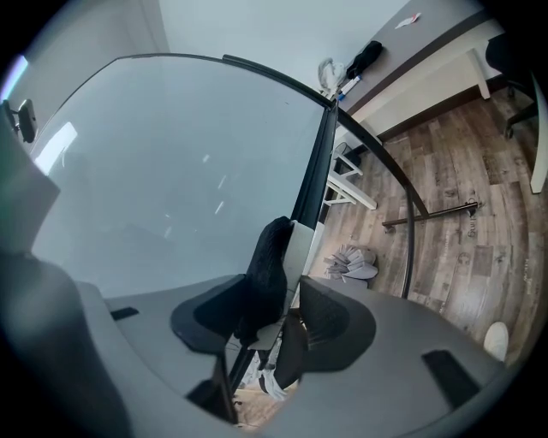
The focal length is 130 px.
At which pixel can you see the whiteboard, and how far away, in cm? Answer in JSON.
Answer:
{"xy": [172, 171], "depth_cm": 13.6}

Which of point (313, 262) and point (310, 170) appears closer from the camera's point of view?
point (310, 170)

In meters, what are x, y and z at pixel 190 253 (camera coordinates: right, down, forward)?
(-0.094, 0.043, 0.126)

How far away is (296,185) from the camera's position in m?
0.186

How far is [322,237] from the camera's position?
4.533 ft

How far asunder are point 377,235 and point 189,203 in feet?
3.567

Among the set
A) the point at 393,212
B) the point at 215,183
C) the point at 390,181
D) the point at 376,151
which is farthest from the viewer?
the point at 390,181

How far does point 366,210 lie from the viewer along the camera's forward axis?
983 mm

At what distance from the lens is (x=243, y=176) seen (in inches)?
6.46

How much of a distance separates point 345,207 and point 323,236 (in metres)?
0.394

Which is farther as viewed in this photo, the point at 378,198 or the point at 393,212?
the point at 378,198

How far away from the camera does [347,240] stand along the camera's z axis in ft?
3.421

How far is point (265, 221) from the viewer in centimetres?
16.0

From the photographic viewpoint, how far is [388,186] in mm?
854

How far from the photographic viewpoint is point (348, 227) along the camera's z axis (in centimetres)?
109.1

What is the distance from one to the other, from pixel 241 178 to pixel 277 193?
5.2cm

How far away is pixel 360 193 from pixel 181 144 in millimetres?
1019

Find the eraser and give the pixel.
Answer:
(266, 257)

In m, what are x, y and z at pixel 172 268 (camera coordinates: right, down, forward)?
(-0.114, 0.059, 0.115)
